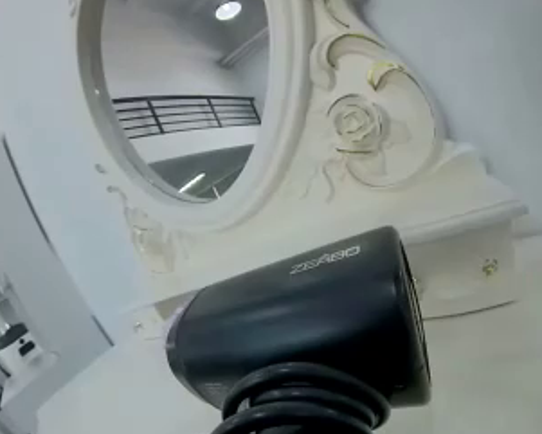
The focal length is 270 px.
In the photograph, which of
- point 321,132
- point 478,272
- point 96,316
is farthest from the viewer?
point 96,316

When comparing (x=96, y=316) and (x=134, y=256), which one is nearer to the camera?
(x=134, y=256)

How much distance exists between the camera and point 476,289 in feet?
0.59

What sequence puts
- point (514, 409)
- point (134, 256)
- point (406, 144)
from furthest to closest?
point (134, 256) → point (406, 144) → point (514, 409)

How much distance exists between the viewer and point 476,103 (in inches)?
10.46

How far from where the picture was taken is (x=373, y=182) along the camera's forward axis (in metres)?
0.32

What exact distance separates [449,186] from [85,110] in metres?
0.71

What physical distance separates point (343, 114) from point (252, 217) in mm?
201

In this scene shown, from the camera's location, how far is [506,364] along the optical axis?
122 millimetres

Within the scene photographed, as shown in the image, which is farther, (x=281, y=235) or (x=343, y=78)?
(x=281, y=235)

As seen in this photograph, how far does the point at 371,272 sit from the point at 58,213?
1214 mm

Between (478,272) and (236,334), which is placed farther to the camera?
(478,272)

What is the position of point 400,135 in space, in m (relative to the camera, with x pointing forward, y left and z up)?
(0.288, -0.138, 0.094)

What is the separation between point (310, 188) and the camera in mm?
366

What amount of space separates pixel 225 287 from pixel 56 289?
4.693 feet

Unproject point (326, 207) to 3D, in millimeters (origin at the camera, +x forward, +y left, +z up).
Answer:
(361, -73, 13)

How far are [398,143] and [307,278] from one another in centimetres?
25.3

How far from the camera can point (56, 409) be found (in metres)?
0.40

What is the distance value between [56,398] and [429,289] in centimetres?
77.8

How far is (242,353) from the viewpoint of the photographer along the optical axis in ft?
0.31

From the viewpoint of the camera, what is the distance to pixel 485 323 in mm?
169

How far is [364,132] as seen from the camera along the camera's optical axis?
11.78 inches

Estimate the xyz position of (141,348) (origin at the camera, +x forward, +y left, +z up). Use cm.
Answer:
(51.3, 28.9, -26.7)
